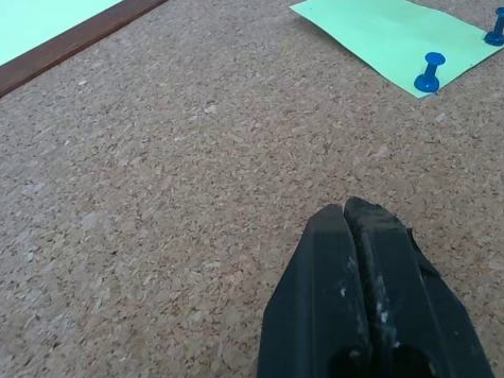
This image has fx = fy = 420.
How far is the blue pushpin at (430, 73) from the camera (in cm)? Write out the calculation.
Physical span ≈ 1.3 cm
Edge pixels: (424, 92), (437, 53)
Apparent span = √((437 - 424)² + (92 - 53)²) = 41 px
Depth = focal length · physical span / apparent span = 420 · 1.3 / 41 = 13.3 cm
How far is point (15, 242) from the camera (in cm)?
11.1
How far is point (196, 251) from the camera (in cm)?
10.6
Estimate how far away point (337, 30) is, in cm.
17.4
